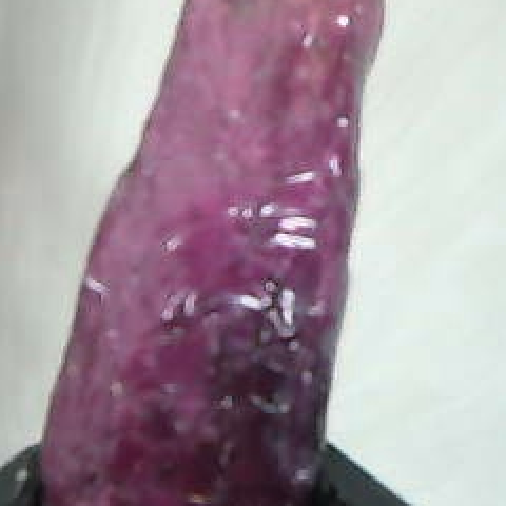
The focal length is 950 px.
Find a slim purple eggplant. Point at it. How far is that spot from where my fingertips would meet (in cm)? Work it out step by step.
Where the fingertips would meet: pixel (175, 473), depth ≈ 13.3 cm
Slim purple eggplant: pixel (213, 384), depth ≈ 9.6 cm
Ahead = object depth − fingertip depth = 9.6 − 13.3 = -3.7 cm
Right of the fingertips ≈ 0.4 cm
Down from the fingertips ≈ -1.6 cm
Distance = √(ahead² + right² + down²) = √((-3.7)² + 0.4² + (-1.6)²) = 4.1 cm
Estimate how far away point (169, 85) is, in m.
0.107
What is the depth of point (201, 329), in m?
0.096
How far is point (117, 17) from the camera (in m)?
0.251
